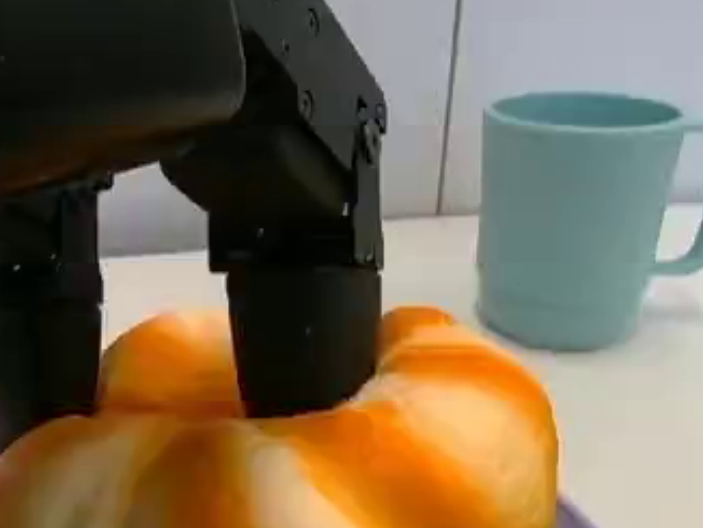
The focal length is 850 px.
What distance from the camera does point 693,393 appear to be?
358 mm

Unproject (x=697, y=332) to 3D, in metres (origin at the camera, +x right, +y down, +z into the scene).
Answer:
(0.159, 0.033, 0.410)

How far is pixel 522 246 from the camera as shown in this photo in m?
0.37

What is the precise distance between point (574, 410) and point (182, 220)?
0.857 feet

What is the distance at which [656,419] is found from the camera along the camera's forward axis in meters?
0.34

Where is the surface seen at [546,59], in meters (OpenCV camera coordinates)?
(0.109, -0.116, 0.507)

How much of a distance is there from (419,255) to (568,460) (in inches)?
7.30

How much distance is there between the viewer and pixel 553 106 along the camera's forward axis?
0.40 meters

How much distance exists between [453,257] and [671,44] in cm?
18.4

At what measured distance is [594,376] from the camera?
14.50 inches

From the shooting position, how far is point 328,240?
0.14 metres

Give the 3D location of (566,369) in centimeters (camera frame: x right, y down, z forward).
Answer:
(9.1, 4.6, 37.4)

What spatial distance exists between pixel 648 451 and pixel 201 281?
9.33 inches

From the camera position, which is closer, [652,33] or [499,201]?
[499,201]

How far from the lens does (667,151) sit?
348 millimetres

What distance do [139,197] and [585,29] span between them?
0.27 m

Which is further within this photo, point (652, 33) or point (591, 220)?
point (652, 33)

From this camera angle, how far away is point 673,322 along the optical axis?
1.382 feet

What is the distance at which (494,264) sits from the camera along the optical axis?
38.8cm

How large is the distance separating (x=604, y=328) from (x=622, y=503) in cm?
11.2
